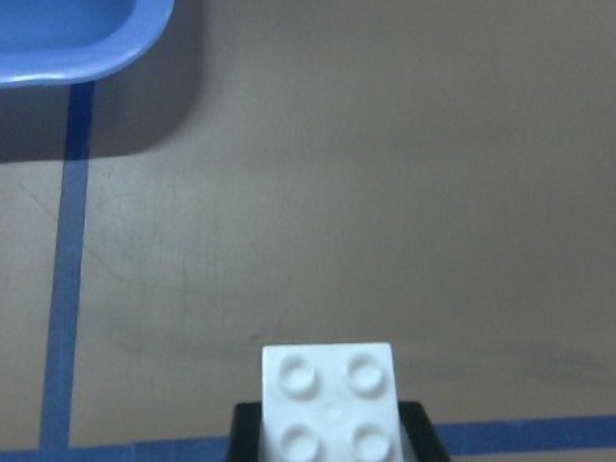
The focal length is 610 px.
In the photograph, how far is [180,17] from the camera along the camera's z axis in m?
0.256

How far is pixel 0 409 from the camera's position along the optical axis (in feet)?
0.662

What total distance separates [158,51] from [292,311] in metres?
0.124

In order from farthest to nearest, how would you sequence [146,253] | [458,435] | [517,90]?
[517,90]
[146,253]
[458,435]

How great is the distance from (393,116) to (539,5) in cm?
8.3

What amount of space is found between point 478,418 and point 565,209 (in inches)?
3.24

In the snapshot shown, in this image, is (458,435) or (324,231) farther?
(324,231)

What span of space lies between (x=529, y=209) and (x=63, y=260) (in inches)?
6.74

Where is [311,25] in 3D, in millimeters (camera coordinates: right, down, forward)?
(1, -86, 254)

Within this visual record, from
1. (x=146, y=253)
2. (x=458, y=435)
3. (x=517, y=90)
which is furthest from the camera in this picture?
(x=517, y=90)

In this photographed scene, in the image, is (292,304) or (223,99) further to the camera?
(223,99)

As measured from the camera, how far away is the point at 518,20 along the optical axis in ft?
0.835

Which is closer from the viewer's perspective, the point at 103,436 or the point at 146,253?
the point at 103,436

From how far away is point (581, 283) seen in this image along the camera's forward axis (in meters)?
0.215

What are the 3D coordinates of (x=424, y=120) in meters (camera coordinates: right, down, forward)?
(0.045, -0.043, 0.238)

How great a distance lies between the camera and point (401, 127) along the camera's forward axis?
0.776 ft

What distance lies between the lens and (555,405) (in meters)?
0.201

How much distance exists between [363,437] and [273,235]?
0.326 feet

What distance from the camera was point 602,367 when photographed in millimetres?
205

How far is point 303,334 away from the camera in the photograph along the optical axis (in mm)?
210

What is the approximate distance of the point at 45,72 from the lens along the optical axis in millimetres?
211

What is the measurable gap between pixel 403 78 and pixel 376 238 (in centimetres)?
6.9

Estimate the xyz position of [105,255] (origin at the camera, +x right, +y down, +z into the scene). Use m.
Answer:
(-0.074, 0.009, 0.220)
